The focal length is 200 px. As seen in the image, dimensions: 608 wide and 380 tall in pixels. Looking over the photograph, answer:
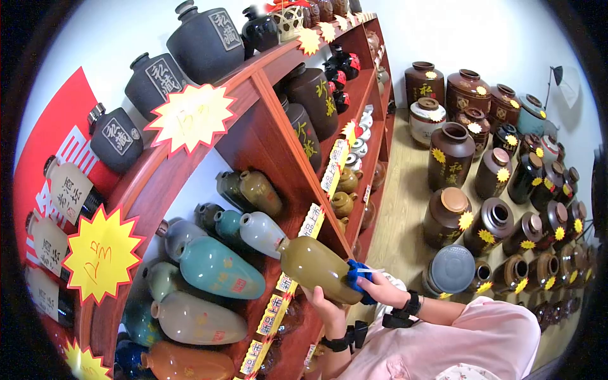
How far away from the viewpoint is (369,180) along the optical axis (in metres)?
1.254

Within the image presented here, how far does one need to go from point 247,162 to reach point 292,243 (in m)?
0.353

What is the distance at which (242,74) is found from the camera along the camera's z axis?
28.3 cm

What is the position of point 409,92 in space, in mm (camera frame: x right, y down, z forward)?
(1258, -1298, 2017)

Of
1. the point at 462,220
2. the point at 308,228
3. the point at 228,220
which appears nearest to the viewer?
the point at 228,220

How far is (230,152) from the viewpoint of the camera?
0.573 metres

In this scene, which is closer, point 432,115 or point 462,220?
point 462,220

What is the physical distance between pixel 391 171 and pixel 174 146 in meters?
2.020

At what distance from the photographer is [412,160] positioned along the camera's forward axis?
195.7 cm

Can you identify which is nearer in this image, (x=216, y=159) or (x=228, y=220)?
(x=228, y=220)

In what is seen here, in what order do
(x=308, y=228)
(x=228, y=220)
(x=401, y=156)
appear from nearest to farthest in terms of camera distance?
1. (x=228, y=220)
2. (x=308, y=228)
3. (x=401, y=156)

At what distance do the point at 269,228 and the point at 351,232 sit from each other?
723 mm

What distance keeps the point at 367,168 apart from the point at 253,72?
1.155 metres

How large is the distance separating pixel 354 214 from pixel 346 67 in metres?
1.006

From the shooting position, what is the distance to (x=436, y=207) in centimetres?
108.4

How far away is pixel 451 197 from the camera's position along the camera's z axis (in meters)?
1.000

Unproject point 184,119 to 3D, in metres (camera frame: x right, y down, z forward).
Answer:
(-0.174, -0.103, 0.211)

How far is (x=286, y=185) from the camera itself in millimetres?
590

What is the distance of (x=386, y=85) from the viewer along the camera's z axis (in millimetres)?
2015

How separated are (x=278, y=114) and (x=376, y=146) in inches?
49.13

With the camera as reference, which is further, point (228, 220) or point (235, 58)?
point (228, 220)

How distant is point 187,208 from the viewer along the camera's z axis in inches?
20.64

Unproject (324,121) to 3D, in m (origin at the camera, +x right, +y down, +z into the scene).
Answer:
(0.053, -0.287, 0.737)
